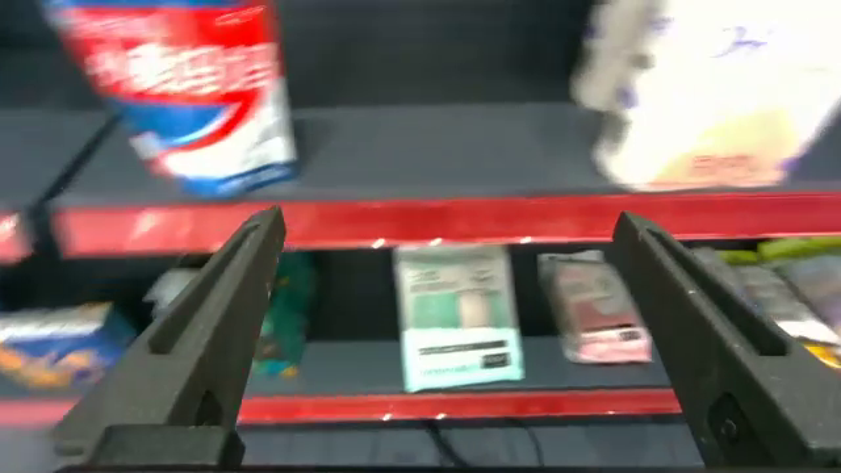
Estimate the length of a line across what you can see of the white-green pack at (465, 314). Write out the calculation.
Actual span ≈ 16.7 cm
Edge pixels: (400, 319), (514, 311)
Span in pixels = √((514 − 400)² + (319 − 311)²) = 114 px
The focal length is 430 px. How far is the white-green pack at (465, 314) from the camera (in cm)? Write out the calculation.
Depth = focal length × actual span / span in pixels = 430 × 16.7 / 114 = 63.0 cm
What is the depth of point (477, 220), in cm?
35.3
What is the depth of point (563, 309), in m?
0.69
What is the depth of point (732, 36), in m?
0.26
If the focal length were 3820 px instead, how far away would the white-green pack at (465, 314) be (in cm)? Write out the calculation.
Depth = focal length × actual span / span in pixels = 3820 × 16.7 / 114 = 559.6 cm
